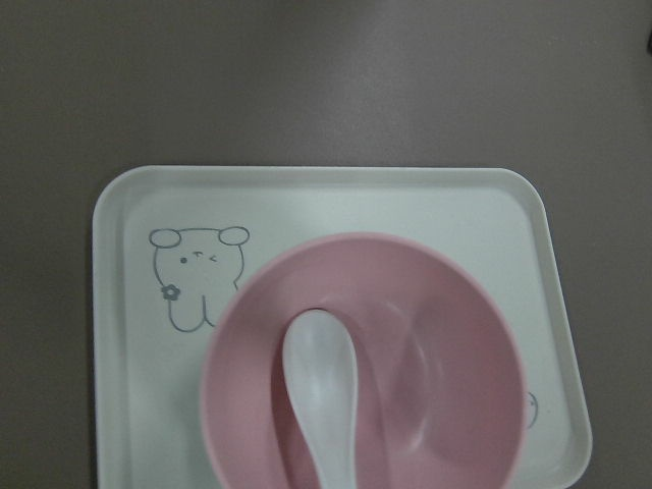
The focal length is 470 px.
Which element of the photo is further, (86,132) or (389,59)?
(389,59)

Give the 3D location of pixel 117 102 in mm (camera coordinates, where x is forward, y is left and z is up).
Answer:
(303, 133, 93)

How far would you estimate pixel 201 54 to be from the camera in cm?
32.5

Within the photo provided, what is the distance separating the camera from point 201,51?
0.325 m

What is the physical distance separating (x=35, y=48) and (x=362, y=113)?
21.7cm

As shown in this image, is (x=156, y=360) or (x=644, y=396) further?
(x=644, y=396)

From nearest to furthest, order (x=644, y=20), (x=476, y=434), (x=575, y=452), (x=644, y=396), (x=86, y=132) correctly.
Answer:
(x=476, y=434)
(x=86, y=132)
(x=575, y=452)
(x=644, y=396)
(x=644, y=20)

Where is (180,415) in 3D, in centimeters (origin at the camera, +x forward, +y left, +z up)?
(26.9, 8.3, -9.5)

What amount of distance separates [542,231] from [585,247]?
43mm

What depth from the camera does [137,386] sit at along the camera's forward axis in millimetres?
266

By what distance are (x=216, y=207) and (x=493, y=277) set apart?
0.200m

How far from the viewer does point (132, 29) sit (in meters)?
0.317

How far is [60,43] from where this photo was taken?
0.302 metres

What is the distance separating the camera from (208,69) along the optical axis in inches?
12.74

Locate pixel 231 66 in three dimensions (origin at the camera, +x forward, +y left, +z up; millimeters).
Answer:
(329, 66, 125)

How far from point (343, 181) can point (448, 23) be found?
0.173 m

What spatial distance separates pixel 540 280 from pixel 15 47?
38.7cm

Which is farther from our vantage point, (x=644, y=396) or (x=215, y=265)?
(x=644, y=396)

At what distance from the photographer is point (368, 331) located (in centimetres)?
25.5

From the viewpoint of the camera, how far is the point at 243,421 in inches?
8.51

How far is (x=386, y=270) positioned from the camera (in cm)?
22.4

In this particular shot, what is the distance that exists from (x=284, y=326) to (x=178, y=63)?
7.78 inches

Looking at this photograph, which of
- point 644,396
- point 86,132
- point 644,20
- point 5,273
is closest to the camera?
point 5,273
